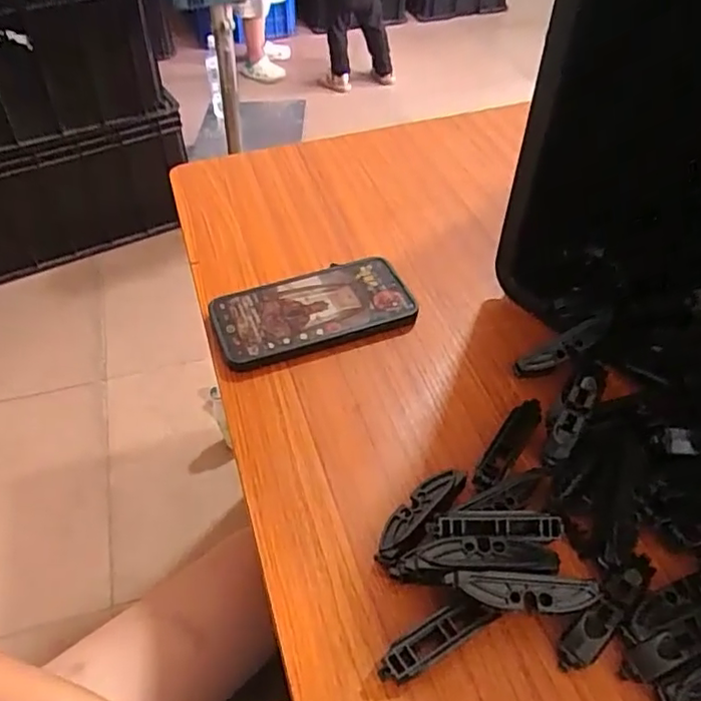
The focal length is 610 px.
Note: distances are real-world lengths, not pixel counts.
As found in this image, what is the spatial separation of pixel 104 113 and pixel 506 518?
56.13 inches

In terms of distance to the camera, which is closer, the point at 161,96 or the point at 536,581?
the point at 536,581

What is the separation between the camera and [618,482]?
0.375m

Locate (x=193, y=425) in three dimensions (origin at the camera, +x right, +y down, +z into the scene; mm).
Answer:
(-317, 152, 1213)

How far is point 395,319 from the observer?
498 millimetres

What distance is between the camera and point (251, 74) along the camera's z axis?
2.599 m

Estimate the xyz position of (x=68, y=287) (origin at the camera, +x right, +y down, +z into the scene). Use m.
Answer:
(-0.705, -0.156, 1.508)

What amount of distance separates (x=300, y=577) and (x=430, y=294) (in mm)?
268

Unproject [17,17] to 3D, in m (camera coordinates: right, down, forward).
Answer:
(-0.667, -0.663, 1.222)

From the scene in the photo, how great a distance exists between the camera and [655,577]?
0.349 meters

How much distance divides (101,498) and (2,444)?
267 mm

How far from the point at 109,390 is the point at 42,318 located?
15.51 inches

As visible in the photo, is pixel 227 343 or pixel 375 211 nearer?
pixel 227 343

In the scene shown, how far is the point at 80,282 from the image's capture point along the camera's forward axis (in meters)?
1.503

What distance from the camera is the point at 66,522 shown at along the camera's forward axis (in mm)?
1098

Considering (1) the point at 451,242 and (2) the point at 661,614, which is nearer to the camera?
(2) the point at 661,614

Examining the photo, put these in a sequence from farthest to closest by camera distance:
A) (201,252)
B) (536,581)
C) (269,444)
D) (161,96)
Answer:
(161,96) → (201,252) → (269,444) → (536,581)

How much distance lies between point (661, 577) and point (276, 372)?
28.3cm

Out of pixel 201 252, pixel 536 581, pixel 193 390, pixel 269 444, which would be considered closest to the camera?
pixel 536 581

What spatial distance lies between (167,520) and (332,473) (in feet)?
2.556

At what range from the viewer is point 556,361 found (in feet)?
1.487

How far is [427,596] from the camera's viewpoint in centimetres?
34.7

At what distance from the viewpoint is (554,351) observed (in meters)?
0.455
